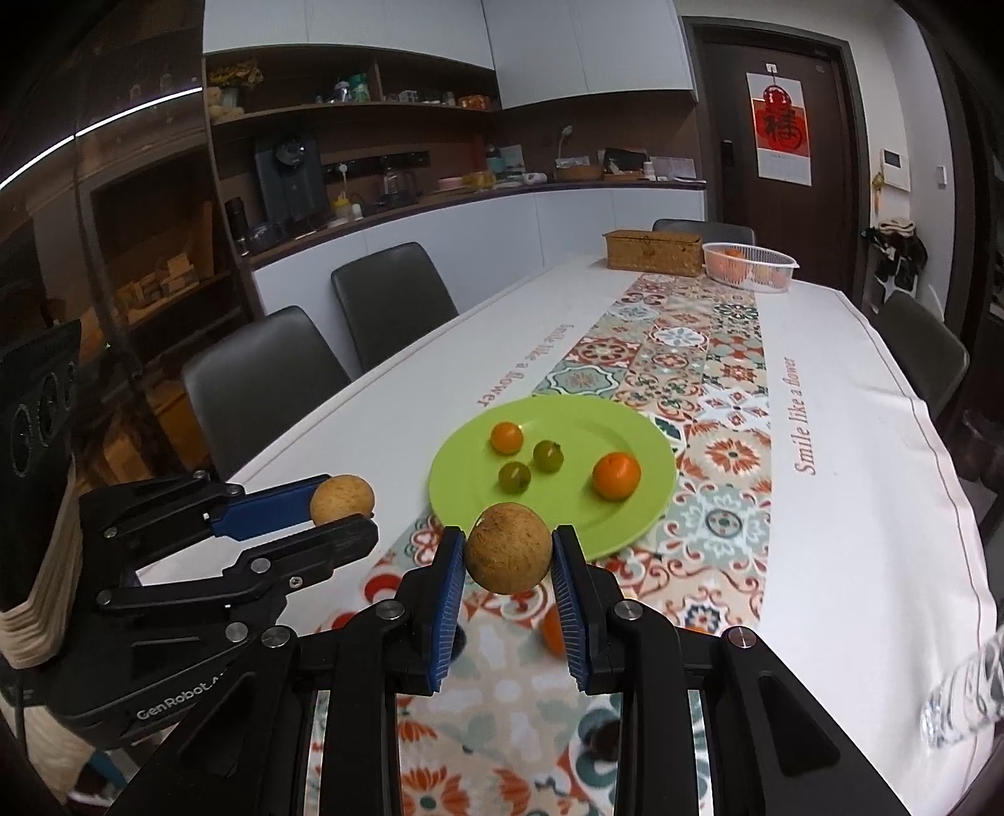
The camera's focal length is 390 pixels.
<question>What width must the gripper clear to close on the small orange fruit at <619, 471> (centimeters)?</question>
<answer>Approximately 4.0 cm</answer>
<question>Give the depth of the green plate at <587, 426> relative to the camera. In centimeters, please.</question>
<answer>Approximately 39.0 cm</answer>
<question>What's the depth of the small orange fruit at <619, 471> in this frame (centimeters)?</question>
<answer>Approximately 29.5 cm</answer>
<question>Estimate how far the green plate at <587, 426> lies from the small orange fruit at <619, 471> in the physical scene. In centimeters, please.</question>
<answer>Approximately 10.3 cm</answer>
